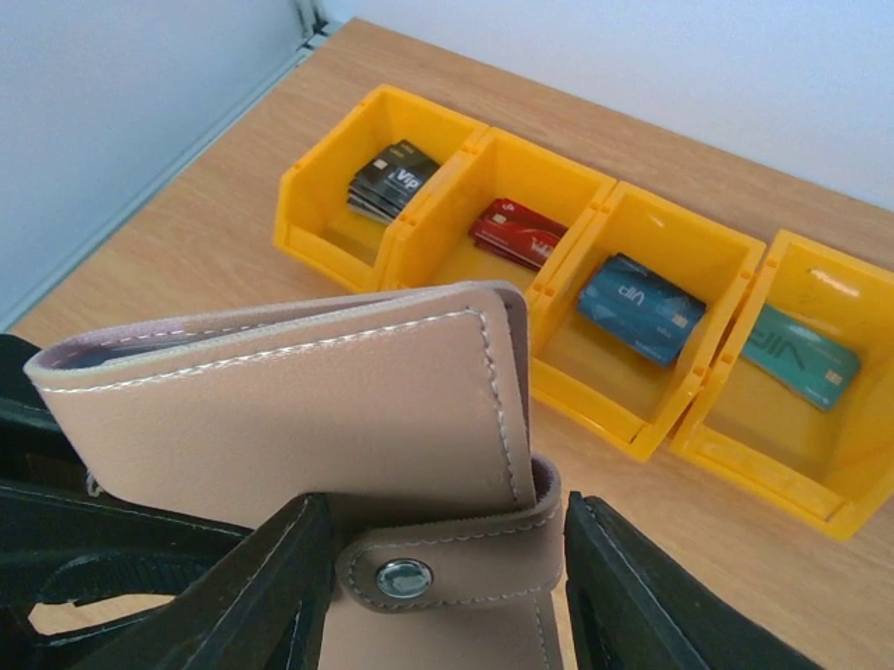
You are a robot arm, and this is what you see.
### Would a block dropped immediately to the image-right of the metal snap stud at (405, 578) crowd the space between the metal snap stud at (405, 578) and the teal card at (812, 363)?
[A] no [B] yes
B

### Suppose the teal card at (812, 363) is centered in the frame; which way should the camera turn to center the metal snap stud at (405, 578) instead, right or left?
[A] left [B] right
A

